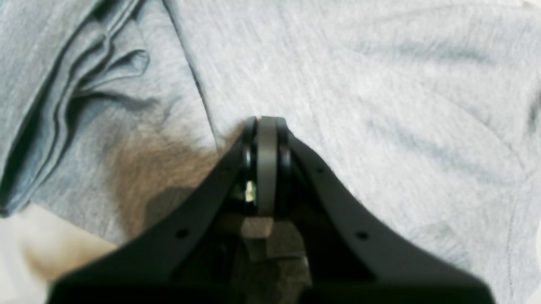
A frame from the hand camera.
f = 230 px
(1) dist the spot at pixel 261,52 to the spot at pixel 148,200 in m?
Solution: About 0.108 m
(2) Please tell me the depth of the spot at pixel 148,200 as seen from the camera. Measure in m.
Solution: About 0.130 m
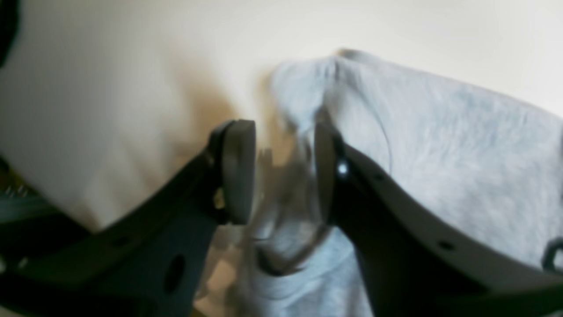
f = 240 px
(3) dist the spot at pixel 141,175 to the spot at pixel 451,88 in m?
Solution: About 0.313 m
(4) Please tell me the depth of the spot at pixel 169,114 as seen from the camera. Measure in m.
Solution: About 0.264 m
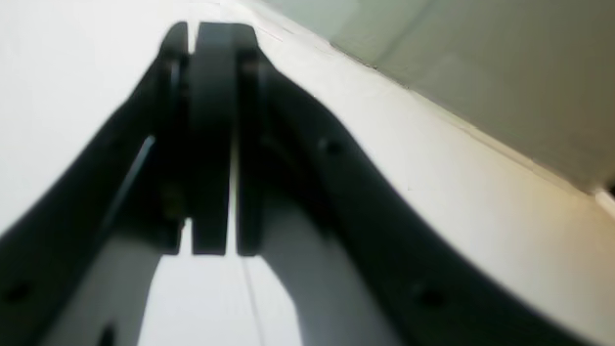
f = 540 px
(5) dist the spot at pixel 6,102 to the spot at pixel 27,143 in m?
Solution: About 0.033 m
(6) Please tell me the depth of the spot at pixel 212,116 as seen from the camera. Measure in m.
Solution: About 0.089 m
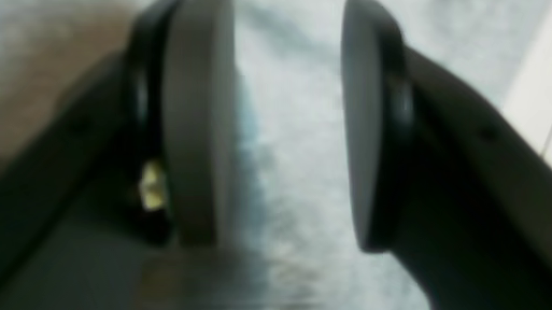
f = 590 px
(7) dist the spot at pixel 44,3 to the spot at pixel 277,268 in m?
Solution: About 0.101 m
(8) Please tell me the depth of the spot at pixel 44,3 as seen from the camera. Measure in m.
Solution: About 0.154 m
